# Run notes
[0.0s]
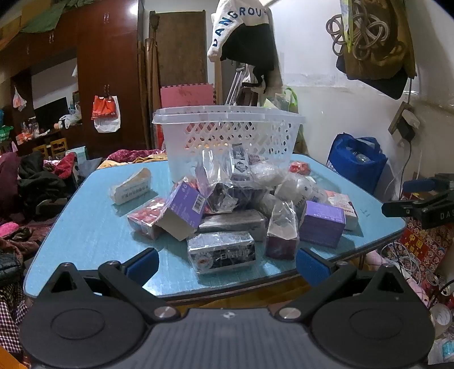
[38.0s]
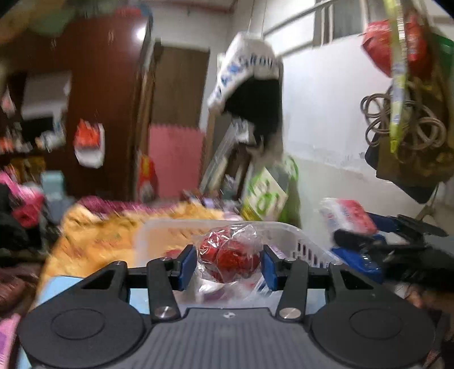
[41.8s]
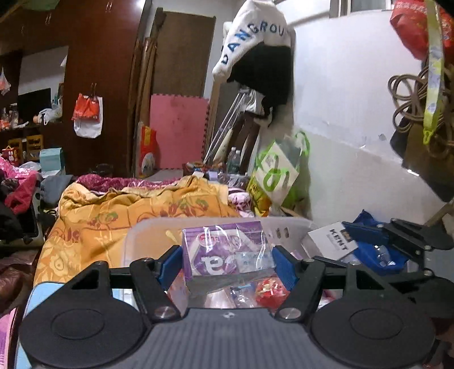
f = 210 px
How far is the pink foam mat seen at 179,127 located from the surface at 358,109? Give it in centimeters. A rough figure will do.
~218 cm
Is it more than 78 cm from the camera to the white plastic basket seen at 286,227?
No.
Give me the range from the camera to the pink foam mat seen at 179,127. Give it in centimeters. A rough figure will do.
Roughly 247 cm.
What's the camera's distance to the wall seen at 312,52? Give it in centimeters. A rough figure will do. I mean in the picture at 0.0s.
Roughly 87 cm.
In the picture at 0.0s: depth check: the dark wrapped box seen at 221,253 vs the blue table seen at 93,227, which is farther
Looks like the blue table.
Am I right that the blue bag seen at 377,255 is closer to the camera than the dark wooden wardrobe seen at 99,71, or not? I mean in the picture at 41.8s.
Yes.
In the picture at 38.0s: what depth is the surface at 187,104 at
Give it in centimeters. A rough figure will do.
The surface at 187,104 sits about 255 cm away.
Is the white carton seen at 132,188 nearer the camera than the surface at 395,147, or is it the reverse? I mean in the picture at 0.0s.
The white carton seen at 132,188 is nearer the lens.
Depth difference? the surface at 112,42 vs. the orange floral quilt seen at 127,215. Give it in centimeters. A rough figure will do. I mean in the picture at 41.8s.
Estimated 59 cm.
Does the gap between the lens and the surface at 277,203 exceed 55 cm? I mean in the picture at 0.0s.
No.
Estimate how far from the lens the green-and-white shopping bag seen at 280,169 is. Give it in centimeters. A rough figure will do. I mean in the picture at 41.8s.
Looks like 96 cm.
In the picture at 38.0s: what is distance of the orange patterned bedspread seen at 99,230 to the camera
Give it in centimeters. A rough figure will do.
91 cm, roughly.
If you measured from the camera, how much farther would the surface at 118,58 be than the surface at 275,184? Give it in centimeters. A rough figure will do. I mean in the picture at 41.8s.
The surface at 118,58 is farther by 54 cm.
